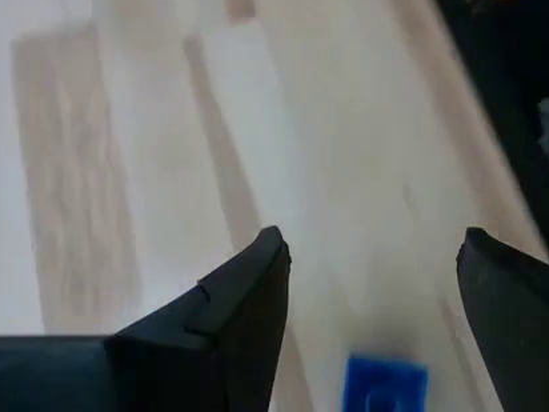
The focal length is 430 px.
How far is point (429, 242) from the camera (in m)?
0.210
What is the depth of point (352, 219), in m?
0.212
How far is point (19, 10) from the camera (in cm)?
24.2
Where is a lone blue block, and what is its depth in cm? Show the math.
Pixel: (384, 383)
Edges: (345, 383), (428, 383)
Size in the image = 428 - 345 = 83 px
Actual size ≈ 3.4 cm
Distance from the camera = focal length × actual size / size in the image = 430 × 3.4 / 83 = 17.6 cm
